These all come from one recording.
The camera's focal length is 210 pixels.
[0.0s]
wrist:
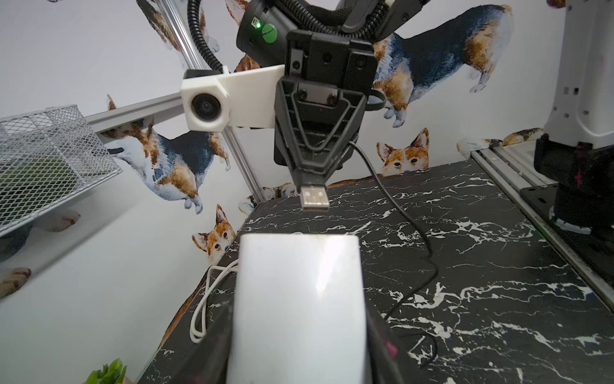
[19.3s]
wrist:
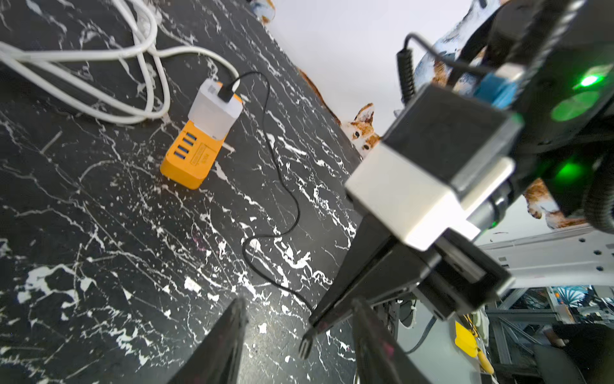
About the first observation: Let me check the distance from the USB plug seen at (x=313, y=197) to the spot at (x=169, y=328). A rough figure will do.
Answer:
about 58 centimetres
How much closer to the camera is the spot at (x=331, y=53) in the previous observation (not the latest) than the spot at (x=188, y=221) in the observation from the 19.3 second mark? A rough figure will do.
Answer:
12 centimetres
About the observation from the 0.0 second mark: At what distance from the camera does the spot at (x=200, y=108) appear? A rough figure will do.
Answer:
about 16 centimetres
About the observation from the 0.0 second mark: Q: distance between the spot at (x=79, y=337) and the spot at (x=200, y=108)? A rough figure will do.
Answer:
about 48 centimetres
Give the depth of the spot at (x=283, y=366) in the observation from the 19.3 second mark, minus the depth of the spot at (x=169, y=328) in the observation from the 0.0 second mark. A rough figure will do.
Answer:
-22 centimetres
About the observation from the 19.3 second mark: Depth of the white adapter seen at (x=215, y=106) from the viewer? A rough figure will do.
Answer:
about 25 centimetres
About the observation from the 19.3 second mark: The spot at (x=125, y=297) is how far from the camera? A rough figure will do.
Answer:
about 20 centimetres
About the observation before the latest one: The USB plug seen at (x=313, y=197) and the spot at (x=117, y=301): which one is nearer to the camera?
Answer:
the USB plug seen at (x=313, y=197)
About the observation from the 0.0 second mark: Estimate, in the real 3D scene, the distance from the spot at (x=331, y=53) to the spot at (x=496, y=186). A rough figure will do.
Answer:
about 54 centimetres
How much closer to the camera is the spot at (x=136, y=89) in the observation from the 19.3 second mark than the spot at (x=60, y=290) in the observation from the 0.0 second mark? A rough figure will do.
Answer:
9 centimetres
